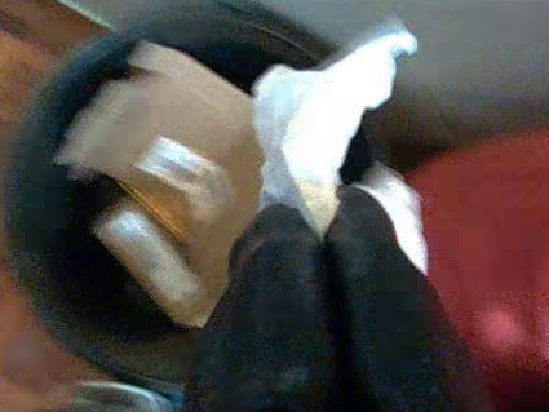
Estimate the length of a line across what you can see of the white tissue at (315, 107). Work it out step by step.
True size ≈ 2.2 cm
Opposite edges: (258, 80), (357, 128)
Apparent size = sqrt((357 - 258)^2 + (128 - 80)^2) = 110 px
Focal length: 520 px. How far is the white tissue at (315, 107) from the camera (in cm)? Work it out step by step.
Distance = focal length * true size / apparent size = 520 * 2.2 / 110 = 10.4 cm
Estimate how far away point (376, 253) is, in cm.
6.9
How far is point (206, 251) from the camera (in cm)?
49.9
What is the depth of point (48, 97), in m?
0.425
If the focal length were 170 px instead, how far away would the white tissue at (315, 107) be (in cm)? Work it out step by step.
Distance = focal length * true size / apparent size = 170 * 2.2 / 110 = 3.4 cm
